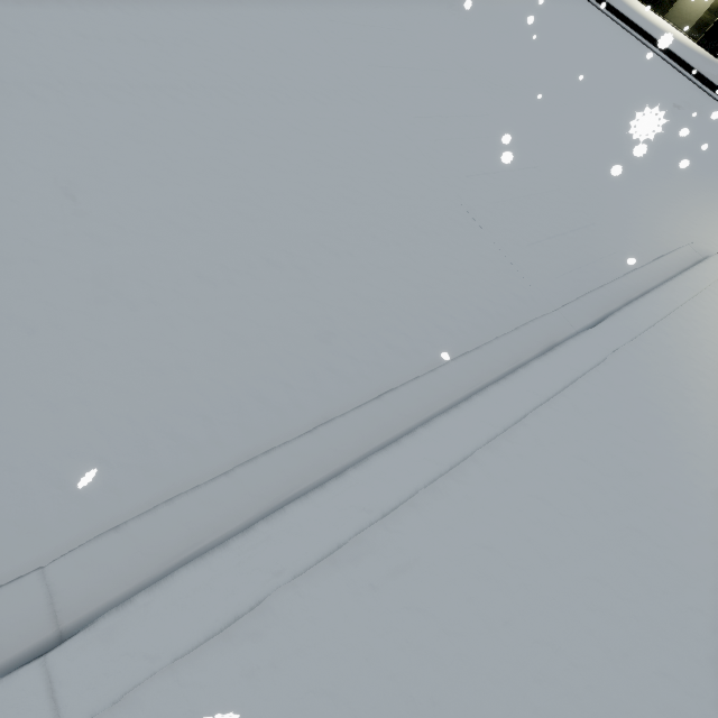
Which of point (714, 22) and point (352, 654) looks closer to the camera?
point (352, 654)

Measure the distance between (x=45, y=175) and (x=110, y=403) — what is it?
7.46 ft

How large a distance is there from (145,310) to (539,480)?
3.38m

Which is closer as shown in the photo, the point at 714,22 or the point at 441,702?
the point at 441,702

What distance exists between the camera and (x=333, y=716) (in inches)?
71.2

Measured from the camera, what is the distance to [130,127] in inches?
147

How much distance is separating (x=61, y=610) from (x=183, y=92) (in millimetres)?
5087

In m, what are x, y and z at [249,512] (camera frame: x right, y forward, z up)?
(-0.70, 2.29, -0.98)

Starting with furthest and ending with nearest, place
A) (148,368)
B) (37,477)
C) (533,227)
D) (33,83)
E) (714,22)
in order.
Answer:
(714,22)
(533,227)
(33,83)
(148,368)
(37,477)

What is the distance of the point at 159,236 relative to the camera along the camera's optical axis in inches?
125

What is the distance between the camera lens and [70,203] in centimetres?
307

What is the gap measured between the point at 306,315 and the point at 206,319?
32.8 inches

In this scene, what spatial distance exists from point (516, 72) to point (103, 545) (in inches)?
434

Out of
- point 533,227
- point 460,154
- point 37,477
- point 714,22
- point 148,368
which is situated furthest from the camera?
point 714,22

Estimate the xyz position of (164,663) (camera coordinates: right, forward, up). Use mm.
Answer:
(-924, 1705, -1447)

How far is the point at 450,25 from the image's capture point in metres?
8.38

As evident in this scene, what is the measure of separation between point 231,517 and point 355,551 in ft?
2.62

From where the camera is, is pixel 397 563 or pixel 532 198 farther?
pixel 532 198

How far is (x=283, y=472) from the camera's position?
8.09ft

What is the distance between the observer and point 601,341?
12.7 ft

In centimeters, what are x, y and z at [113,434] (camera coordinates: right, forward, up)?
(-160, 235, -50)

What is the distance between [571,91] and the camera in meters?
8.73

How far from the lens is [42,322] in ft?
8.36
